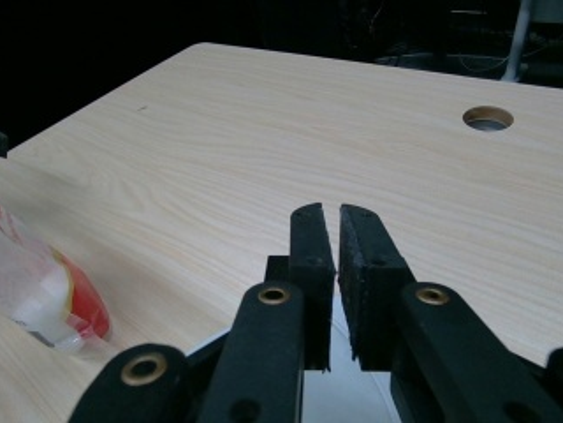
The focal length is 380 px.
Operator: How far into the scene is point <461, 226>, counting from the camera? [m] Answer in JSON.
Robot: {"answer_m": 0.303}
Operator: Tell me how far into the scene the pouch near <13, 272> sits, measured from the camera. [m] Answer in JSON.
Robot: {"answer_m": 0.215}
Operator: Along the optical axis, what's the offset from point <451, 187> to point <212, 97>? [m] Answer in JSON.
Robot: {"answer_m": 0.212}
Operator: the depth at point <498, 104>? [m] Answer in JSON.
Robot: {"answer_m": 0.409}
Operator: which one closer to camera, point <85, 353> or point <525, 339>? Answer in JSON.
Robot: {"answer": "point <525, 339>"}
